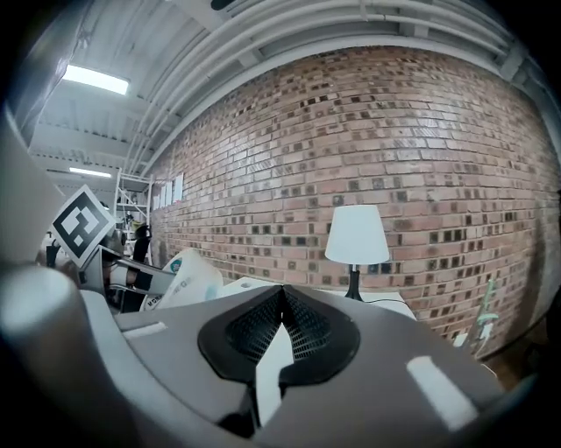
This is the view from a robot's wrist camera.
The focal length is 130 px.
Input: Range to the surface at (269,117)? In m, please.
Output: The camera is 0.71 m from the surface at (269,117).
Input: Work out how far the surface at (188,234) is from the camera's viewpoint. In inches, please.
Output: Around 41 in.
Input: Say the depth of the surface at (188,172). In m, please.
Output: That's 1.11 m.
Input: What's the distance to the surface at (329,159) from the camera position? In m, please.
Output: Depth: 0.56 m.
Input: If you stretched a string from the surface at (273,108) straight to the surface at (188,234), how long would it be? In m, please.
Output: Just about 1.20 m.
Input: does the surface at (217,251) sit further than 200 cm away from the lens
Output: no
